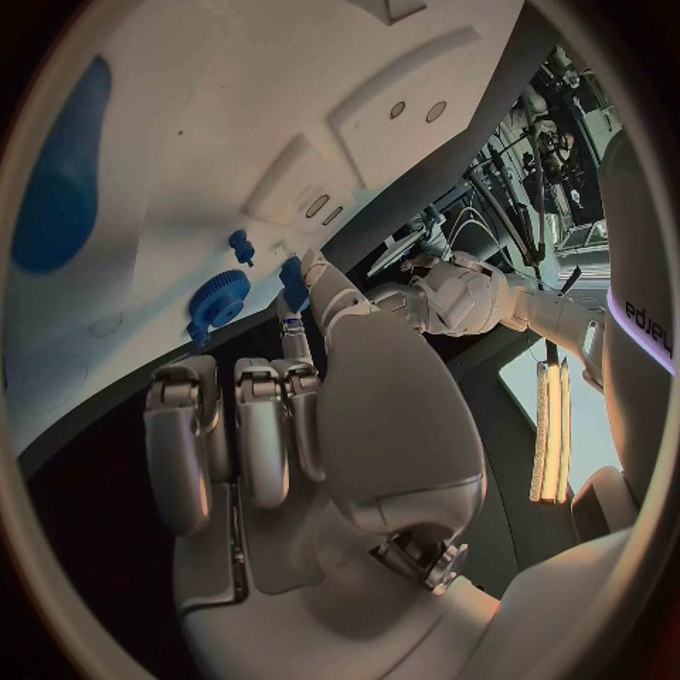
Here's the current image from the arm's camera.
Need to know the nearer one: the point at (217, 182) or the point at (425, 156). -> the point at (217, 182)
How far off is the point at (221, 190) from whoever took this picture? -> 0.076 meters
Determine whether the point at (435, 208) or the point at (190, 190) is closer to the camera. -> the point at (190, 190)
